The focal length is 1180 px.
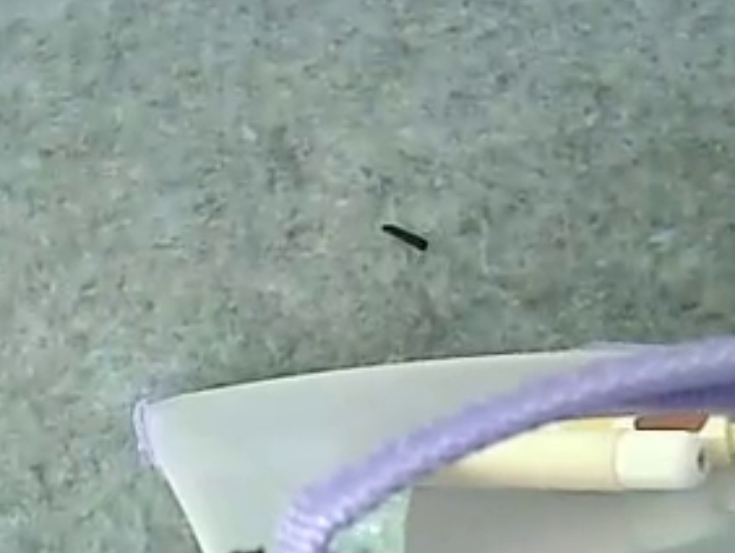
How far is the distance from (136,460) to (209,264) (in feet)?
0.173

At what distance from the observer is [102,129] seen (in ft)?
1.004

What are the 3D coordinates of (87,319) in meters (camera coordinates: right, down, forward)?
(-0.071, 0.011, 0.298)

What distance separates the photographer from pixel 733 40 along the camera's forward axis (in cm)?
30.7

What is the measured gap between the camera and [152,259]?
11.84 inches

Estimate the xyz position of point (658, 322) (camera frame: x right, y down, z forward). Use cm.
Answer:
(7.2, 1.1, 29.6)

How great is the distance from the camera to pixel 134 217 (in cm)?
30.2

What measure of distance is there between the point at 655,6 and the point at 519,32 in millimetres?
35

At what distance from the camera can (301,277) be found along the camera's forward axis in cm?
30.0

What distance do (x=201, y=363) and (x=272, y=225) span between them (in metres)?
0.039

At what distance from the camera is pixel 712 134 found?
303mm

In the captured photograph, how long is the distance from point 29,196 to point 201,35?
0.060 metres

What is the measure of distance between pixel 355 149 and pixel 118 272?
68 millimetres

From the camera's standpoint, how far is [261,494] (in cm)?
28.8

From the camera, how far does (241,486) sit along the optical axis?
28.9 centimetres

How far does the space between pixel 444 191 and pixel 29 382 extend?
11.5cm

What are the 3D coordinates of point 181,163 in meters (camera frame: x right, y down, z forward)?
(-0.048, -0.029, 0.304)

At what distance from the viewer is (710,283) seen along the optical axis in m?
0.297
